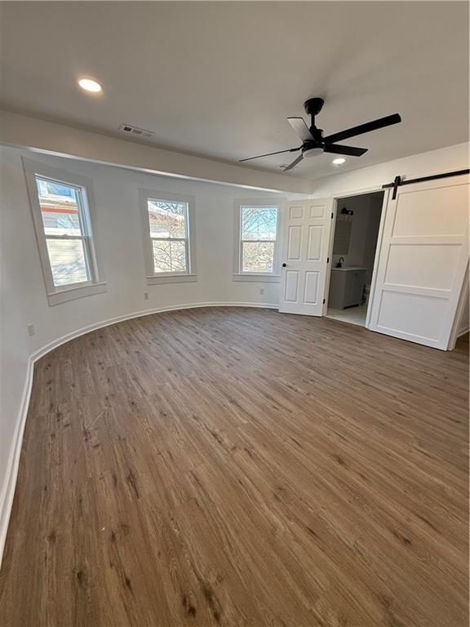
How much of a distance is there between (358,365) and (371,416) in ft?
3.29

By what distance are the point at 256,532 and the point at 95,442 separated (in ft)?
4.14

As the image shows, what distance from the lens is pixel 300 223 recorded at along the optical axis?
488 cm

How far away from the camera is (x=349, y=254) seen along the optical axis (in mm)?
6301

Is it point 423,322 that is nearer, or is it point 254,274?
point 423,322

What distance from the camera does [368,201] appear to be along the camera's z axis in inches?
245

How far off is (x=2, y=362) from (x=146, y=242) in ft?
11.2

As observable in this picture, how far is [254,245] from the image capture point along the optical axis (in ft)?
18.3

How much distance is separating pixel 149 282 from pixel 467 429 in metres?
4.84

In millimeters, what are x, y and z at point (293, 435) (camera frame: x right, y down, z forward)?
(440, 919, 1888)

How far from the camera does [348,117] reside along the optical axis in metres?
2.53

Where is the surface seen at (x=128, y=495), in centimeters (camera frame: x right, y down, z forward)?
(-60, 103, 142)

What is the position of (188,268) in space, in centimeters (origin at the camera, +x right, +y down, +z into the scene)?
(-99, -97, 537)

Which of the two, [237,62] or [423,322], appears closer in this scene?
[237,62]

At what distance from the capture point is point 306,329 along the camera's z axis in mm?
4297

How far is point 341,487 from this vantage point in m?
1.47

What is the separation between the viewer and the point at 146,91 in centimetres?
217

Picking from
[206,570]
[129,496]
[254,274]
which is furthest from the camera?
[254,274]

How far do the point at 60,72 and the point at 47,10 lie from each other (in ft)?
1.94

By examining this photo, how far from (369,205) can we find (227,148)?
4.53 meters

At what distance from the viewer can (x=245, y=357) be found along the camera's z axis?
318 centimetres

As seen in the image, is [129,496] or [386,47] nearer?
[129,496]

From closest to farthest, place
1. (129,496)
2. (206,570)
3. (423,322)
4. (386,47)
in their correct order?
(206,570)
(129,496)
(386,47)
(423,322)
